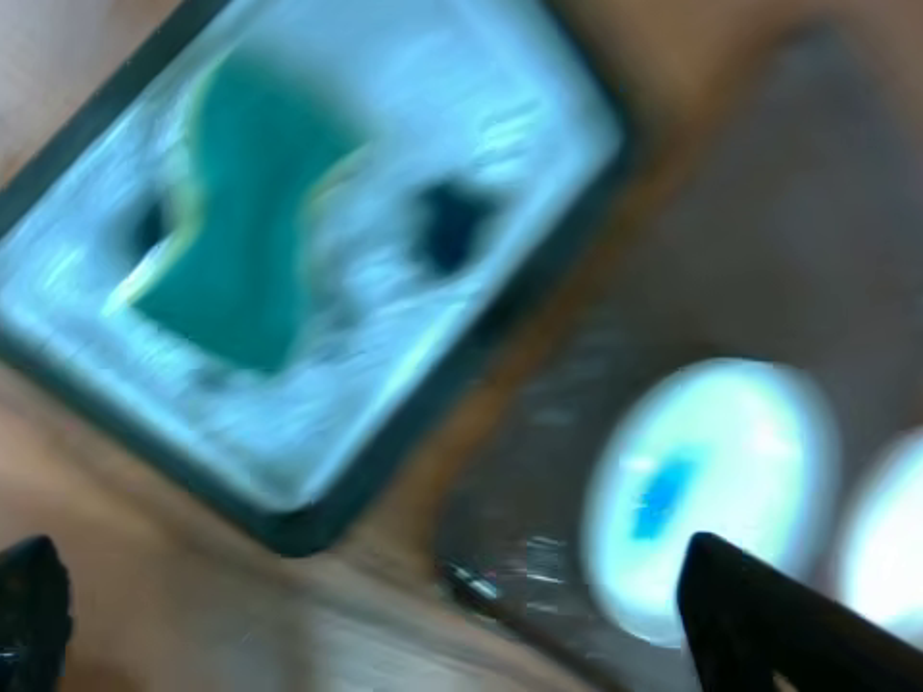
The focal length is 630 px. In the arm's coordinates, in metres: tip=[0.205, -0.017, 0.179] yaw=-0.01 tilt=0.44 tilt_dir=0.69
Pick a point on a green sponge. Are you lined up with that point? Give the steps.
Green sponge: at (222, 287)
Going straight down, the gripper lands at: (222, 351)
Error right in the picture ≈ 0.001 m
Error up in the picture ≈ 0.028 m
Picture right, in the arm's axes = (cos(yaw), sin(yaw)) = (cos(-0.01), sin(-0.01)) = (1.000, -0.010)
Picture up, in the arm's axes = (-sin(yaw), cos(yaw)) = (0.010, 1.000)
Move = error right × picture right + error up × picture up = 0.001 × (1.000, -0.010) + 0.028 × (0.010, 1.000) = (0.001, 0.028) m
New position = tip + move = (0.205, -0.017) + (0.001, 0.028) = (0.206, 0.011) m
Length of the move = √(0.001² + 0.028²) = 0.028 m
Lined up (within 0.02 m)? 0.028 ≥ 0.02, so no
